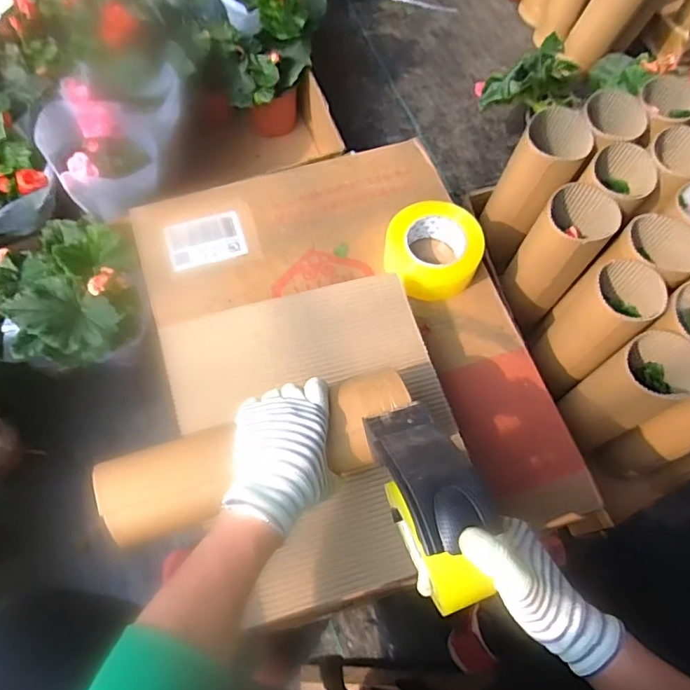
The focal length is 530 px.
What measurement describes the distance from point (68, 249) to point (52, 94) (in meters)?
0.326

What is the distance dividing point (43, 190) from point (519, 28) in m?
1.212

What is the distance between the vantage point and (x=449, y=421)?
61.5 cm

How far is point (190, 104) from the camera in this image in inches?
43.43

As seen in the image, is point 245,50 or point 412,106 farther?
point 412,106

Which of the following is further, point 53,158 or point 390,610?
point 53,158

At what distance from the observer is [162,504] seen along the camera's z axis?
48.2 centimetres

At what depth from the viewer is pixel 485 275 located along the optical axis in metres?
0.768

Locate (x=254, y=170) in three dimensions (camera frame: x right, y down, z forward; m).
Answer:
(-0.209, -0.392, 1.267)

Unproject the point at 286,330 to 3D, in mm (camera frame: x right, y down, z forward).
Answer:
(-72, -15, 647)

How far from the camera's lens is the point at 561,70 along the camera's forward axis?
1038 millimetres

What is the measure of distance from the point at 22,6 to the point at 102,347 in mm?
600

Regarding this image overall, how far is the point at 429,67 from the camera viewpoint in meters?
1.390

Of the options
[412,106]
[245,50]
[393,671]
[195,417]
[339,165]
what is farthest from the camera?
[412,106]

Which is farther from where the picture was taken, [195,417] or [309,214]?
[309,214]

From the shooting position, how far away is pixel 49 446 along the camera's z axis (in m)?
0.911

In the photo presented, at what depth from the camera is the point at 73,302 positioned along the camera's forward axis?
0.797 meters

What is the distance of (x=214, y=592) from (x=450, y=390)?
451 mm

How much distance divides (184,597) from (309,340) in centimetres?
35.5

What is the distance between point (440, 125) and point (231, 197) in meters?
0.655

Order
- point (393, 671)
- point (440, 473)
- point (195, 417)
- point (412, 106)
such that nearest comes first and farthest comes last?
point (440, 473)
point (195, 417)
point (393, 671)
point (412, 106)

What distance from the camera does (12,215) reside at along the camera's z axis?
2.909 ft

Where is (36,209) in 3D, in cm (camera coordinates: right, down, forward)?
(-51.9, -22.3, 90.9)
